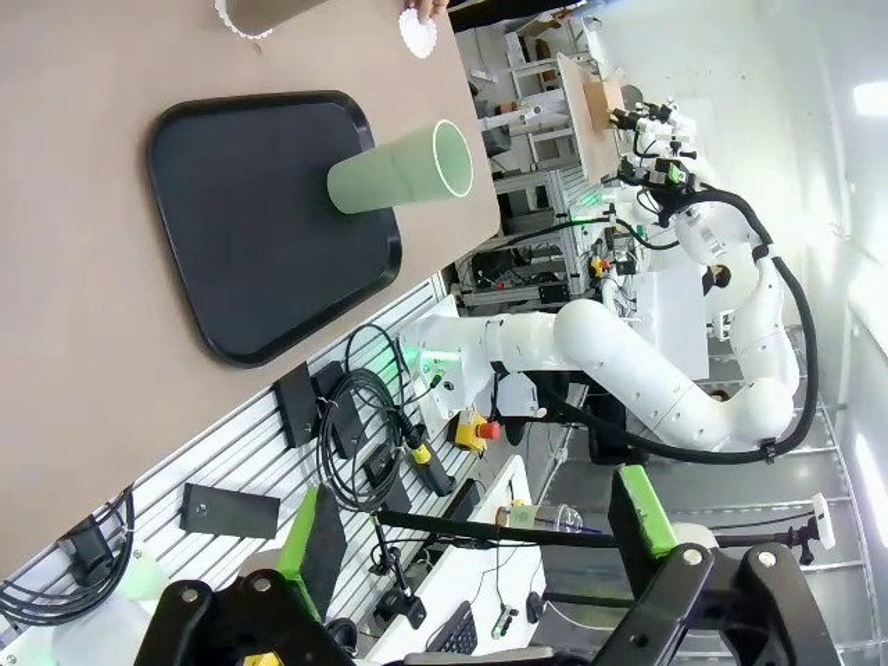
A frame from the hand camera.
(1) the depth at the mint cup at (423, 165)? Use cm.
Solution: The camera is 50.4 centimetres from the mint cup at (423, 165).
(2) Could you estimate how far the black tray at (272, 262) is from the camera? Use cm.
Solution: The camera is 50.4 centimetres from the black tray at (272, 262).
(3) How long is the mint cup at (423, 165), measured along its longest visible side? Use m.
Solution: About 0.172 metres, I think.
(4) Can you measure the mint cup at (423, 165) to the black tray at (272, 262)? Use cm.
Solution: Close to 18.8 centimetres.
